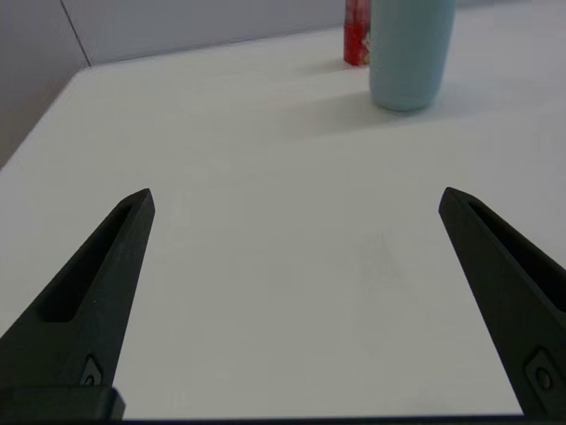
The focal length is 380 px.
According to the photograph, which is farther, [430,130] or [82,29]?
[82,29]

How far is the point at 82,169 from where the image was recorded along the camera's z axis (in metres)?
0.36

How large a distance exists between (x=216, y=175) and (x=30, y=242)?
0.15m

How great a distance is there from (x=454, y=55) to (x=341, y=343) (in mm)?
396

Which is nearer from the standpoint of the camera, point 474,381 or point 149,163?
point 474,381

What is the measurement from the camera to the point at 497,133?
1.068 feet

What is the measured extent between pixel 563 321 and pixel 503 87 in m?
0.38

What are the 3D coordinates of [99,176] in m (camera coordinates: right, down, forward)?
(-0.169, -0.033, 0.346)

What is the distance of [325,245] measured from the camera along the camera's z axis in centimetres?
25.3

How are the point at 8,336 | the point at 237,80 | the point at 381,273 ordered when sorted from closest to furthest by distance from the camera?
the point at 8,336 < the point at 381,273 < the point at 237,80

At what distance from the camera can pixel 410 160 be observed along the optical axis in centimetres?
31.1

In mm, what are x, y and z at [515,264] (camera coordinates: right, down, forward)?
(53, 12, 87)

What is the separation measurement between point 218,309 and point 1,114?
1.934 ft

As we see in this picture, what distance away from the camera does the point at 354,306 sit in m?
0.22

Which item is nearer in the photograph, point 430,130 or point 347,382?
point 347,382

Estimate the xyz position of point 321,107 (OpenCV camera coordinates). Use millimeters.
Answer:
(40, -108, 395)

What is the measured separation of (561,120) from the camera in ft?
1.08

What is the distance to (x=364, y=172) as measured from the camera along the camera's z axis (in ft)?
1.01

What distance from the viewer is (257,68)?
1.609 feet

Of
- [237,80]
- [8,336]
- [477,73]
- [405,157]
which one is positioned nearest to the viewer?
[8,336]

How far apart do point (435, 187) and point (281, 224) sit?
0.12 meters

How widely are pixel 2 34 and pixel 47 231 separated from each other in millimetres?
398

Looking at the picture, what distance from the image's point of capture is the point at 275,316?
0.22 meters
